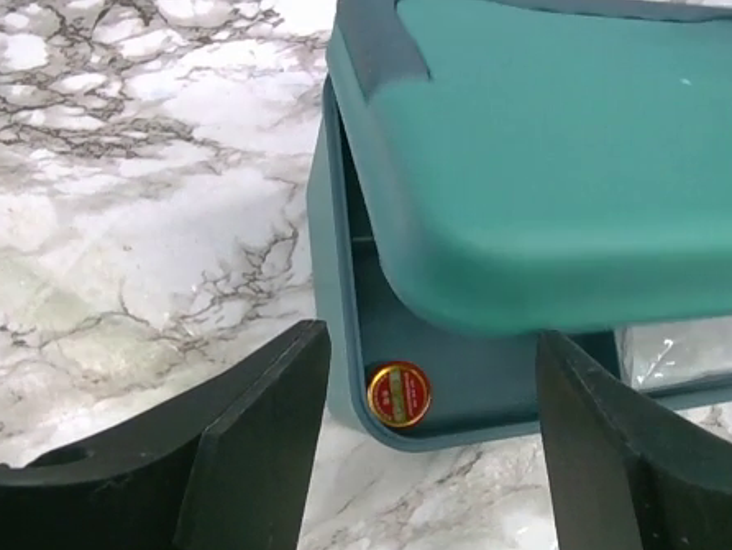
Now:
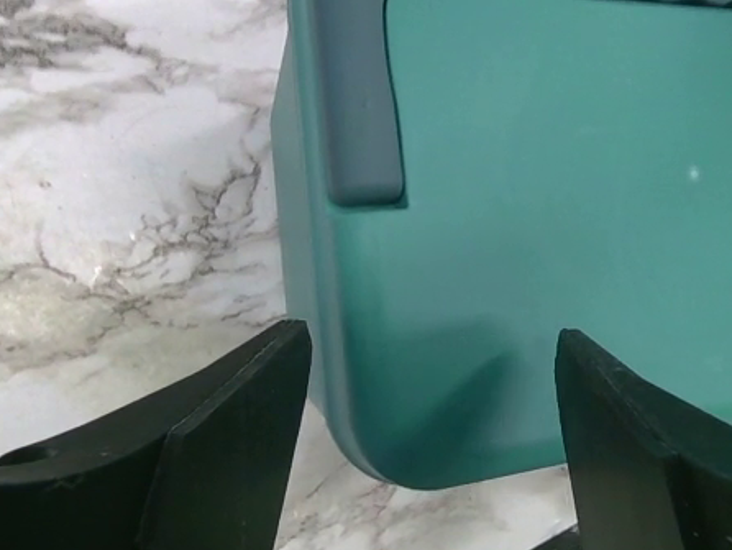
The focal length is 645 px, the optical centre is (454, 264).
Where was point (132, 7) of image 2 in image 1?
[198, 109]
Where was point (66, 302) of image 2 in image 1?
[140, 343]
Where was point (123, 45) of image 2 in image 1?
[191, 138]
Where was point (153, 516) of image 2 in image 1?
on the gripper
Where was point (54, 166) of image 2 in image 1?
[135, 234]
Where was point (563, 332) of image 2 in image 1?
moved
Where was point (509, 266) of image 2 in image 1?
hidden
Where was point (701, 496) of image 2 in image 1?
on the gripper
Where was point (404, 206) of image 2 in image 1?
hidden
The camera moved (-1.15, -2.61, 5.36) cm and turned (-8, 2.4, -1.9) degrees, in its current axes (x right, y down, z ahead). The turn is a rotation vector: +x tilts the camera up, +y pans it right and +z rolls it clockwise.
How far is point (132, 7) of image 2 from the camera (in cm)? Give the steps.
Match in image 1: (198, 109)
Lens distortion: small
Without the rotation = (198, 109) rotated by (8, -2.4, 1.9) degrees = (161, -4)
Parallax in x = 161 - 132 = 29 px
Pixels from centre = 161 - 454 = -293 px
Depth = (focal length × move right - pixels from centre × move ahead) / parallax = (645 × (-1.15) - (-293) × 5.36) / 29 = (-741.75 - (-1570.48)) / 29 = 828.73 / 29 = 28.6 cm
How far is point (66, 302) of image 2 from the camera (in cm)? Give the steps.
Match in image 1: (140, 343)
Lens distortion: small
Without the rotation = (140, 343) rotated by (8, -2.4, 1.9) degrees = (107, 242)
Parallax in y = 242 - 302 = -60 px
Pixels from centre = 242 - 264 = -22 px
Depth = (focal length × move down - pixels from centre × move ahead) / parallax = (645 × (-2.61) - (-22) × 5.36) / (-60) = (-1683.45 - (-117.92)) / (-60) = -1565.53 / (-60) = 26.1 cm
